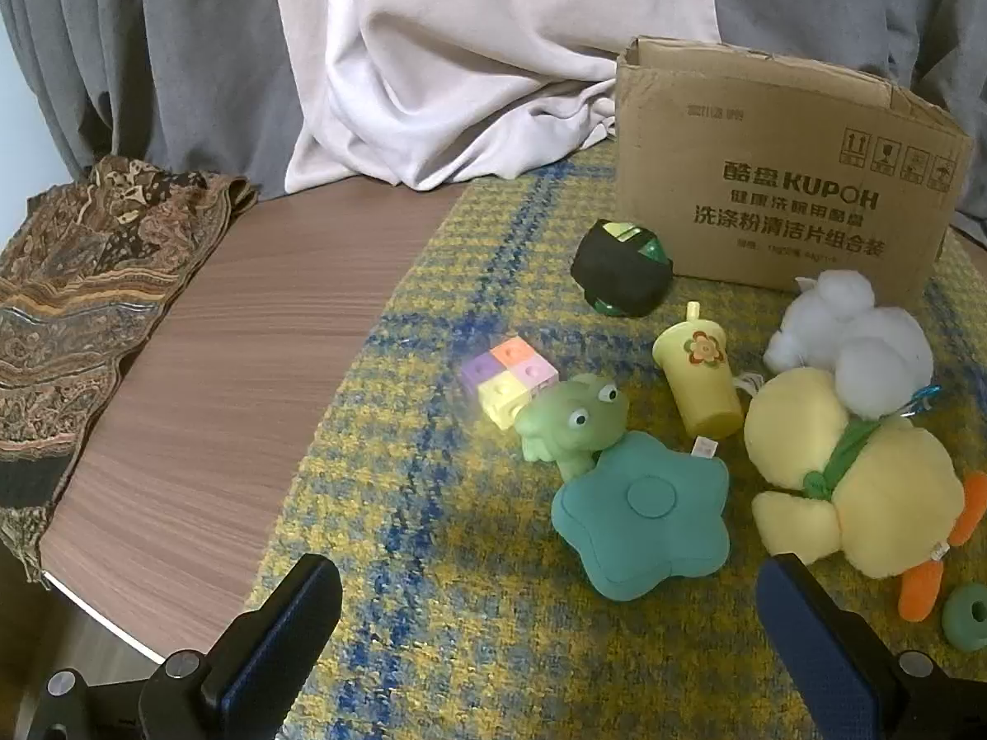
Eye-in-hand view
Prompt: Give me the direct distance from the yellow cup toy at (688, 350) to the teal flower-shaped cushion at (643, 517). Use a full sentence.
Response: Taking depth into account, the yellow cup toy at (688, 350) and the teal flower-shaped cushion at (643, 517) are 0.096 metres apart.

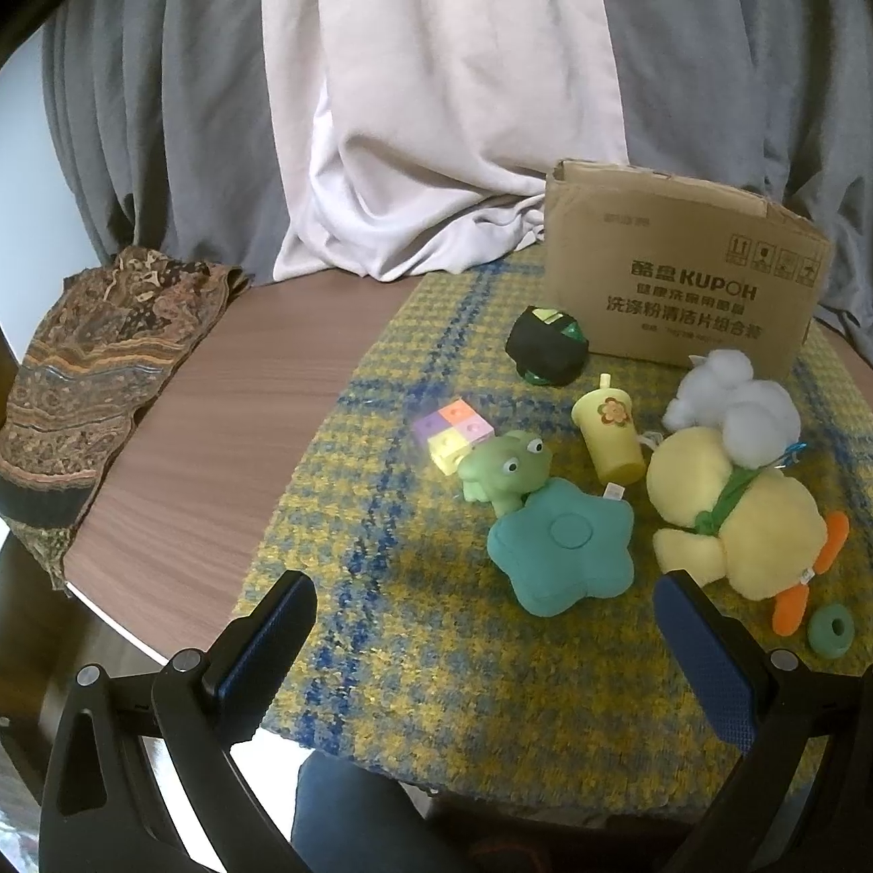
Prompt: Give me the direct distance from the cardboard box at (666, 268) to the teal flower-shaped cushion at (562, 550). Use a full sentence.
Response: Taking depth into account, the cardboard box at (666, 268) and the teal flower-shaped cushion at (562, 550) are 0.224 metres apart.

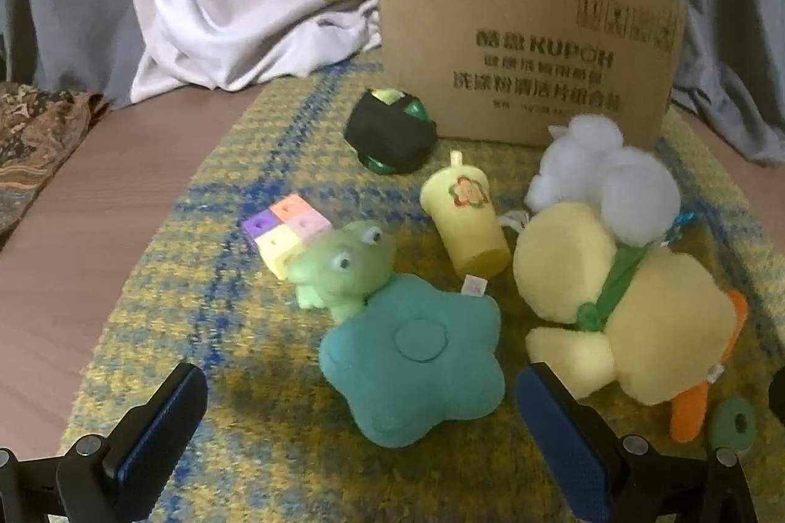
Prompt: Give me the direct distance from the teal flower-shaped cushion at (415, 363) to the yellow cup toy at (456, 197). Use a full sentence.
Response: Taking depth into account, the teal flower-shaped cushion at (415, 363) and the yellow cup toy at (456, 197) are 0.094 metres apart.

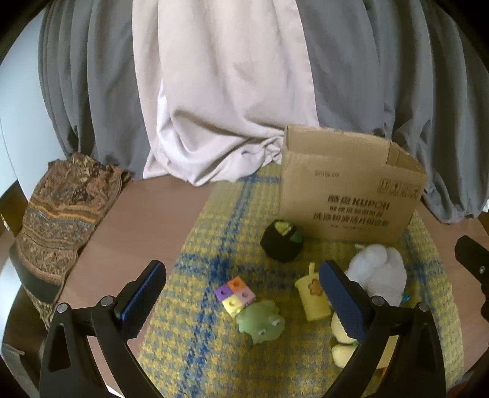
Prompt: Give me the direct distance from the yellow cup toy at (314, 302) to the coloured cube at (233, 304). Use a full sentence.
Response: Taking depth into account, the yellow cup toy at (314, 302) and the coloured cube at (233, 304) are 0.102 metres apart.

